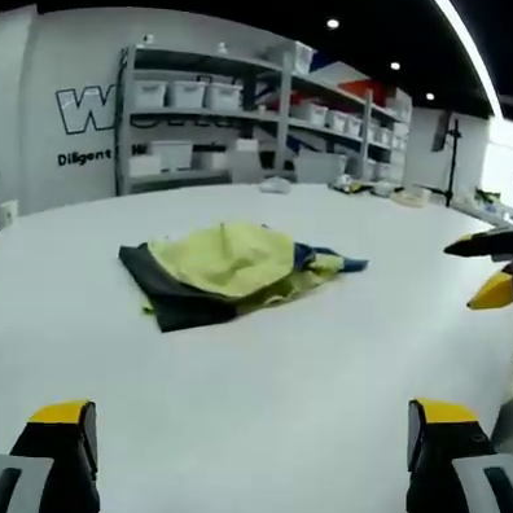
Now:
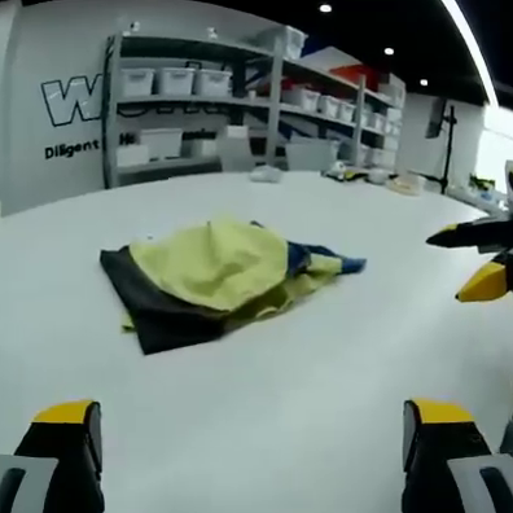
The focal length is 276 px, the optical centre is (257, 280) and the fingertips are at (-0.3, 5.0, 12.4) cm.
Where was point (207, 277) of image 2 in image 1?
[221, 269]
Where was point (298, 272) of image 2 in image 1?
[303, 268]
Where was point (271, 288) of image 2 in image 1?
[279, 279]
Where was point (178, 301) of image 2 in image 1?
[193, 289]
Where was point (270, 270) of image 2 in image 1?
[278, 264]
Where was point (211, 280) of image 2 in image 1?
[224, 272]
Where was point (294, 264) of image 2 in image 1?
[300, 260]
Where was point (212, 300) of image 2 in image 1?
[225, 288]
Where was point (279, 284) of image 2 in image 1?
[286, 276]
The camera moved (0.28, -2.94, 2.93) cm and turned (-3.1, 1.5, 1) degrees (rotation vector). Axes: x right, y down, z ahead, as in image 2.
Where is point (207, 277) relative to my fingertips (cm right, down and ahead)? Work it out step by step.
In image 1: (221, 269)
Lens distortion: small
With the camera's turn undone = (221, 269) rotated by (3.1, -1.5, -1) degrees = (213, 255)
Disparity in y = 255 - 277 = -22 px
Pixels from centre = 255 - 280 = -25 px
Depth = (focal length * move down - pixels from centre * move ahead) / disparity = (276 * (-2.94) - (-25) * 2.93) / (-22) = (-811.44 - (-73.25)) / (-22) = -738.19 / (-22) = 33.6 cm
Right of the camera = (x - centre x) * depth / focal length = (207 - 257) * 33.6 / 276 = -6.1 cm
Down from the camera = (y - centre y) * depth / focal length = (277 - 280) * 33.6 / 276 = -0.4 cm
Offset = (right, down, depth) - fingertips = (-6.1, -0.4, 33.6) - (-0.3, 5.0, 12.4) = (-5.8, -5.4, 21.2) cm
Between the fingers? no
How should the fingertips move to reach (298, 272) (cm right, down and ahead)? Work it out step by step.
In image 1: (303, 268)
Lens distortion: small
With the camera's turn undone = (303, 268) rotated by (3.1, -1.5, -1) degrees = (295, 252)
Disparity in y = 252 - 272 = -20 px
Pixels from centre = 252 - 280 = -28 px
Depth = (focal length * move down - pixels from centre * move ahead) / disparity = (276 * (-2.94) - (-28) * 2.93) / (-20) = (-811.44 - (-82.04)) / (-20) = -729.4 / (-20) = 36.5 cm
Right of the camera = (x - centre x) * depth / focal length = (298 - 257) * 36.5 / 276 = 5.4 cm
Down from the camera = (y - centre y) * depth / focal length = (272 - 280) * 36.5 / 276 = -1.1 cm
Offset = (right, down, depth) - fingertips = (5.4, -1.1, 36.5) - (-0.3, 5.0, 12.4) = (5.7, -6.1, 24.1) cm
Between the fingers? no
